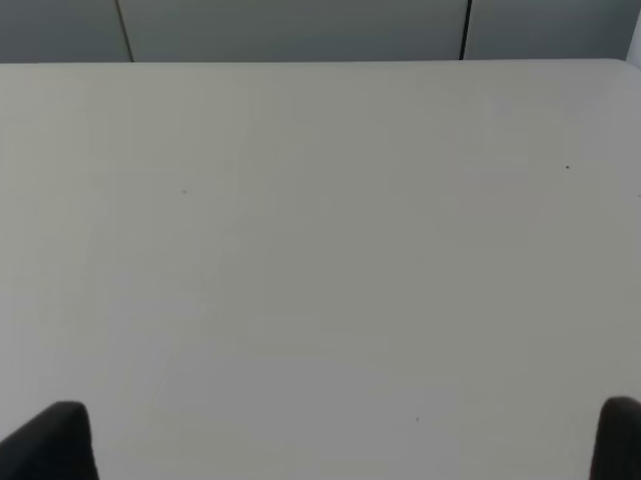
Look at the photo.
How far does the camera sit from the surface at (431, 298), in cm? 45 centimeters
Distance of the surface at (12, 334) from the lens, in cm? 42 centimeters
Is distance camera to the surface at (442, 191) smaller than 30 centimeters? no
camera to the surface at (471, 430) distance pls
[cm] 39 centimeters
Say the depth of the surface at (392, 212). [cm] 50 centimeters
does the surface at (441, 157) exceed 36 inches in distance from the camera no
